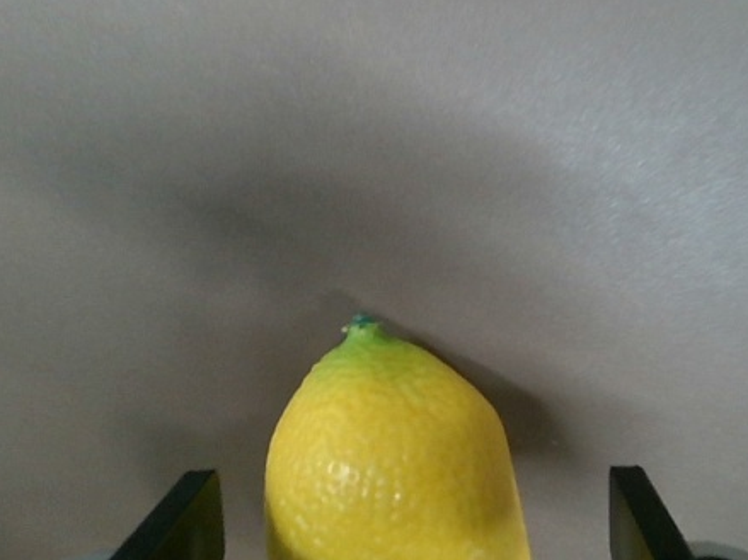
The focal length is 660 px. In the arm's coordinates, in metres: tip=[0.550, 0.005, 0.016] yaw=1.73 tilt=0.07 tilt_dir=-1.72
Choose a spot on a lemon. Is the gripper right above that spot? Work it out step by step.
Lemon: pixel (397, 497)
Going straight down, the gripper lands at: (417, 477)
Error right in the image ≈ 0.000 m
Error up in the image ≈ 0.010 m (as if seen from straight overhead; perspective puts the point's pixel below the landing spot)
Image right, in the arm's axes = (cos(yaw), sin(yaw)) = (cos(1.73), sin(1.73)) = (-0.159, 0.987)
Image up, in the arm's axes = (-sin(yaw), cos(yaw)) = (-0.987, -0.159)
Move = error right × image right + error up × image up = 0.000 × (-0.159, 0.987) + 0.010 × (-0.987, -0.159) = (-0.010, -0.002) m
New position = tip + move = (0.550, 0.005) + (-0.010, -0.002) = (0.540, 0.003) m
Distance to move = √((-0.010)² + (-0.002)²) = 0.010 m
Lined up (within 0.02 m)? 0.010 < 0.02, so yes
